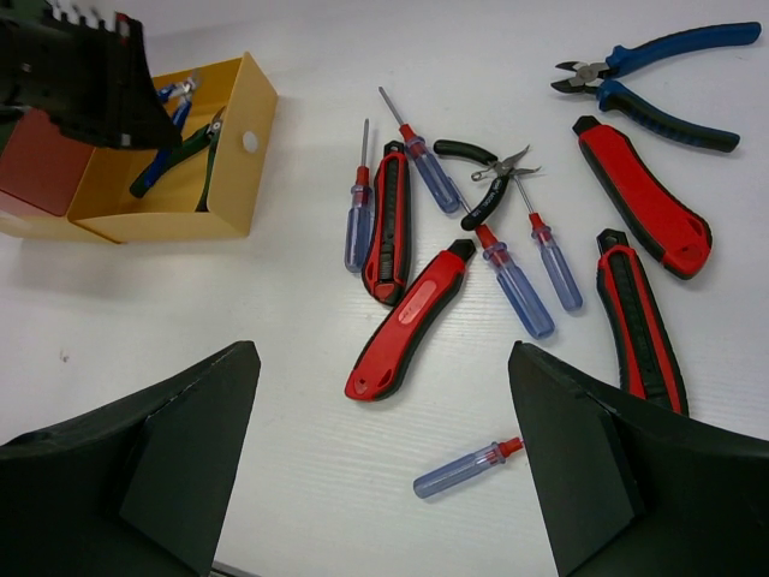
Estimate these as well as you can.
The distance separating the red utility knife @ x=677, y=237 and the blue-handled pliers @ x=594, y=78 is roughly 16 cm.
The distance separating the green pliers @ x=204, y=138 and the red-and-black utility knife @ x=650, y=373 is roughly 50 cm.
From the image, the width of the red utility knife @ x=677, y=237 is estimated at 3 cm.
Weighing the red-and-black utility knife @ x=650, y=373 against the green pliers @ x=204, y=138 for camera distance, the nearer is the red-and-black utility knife.
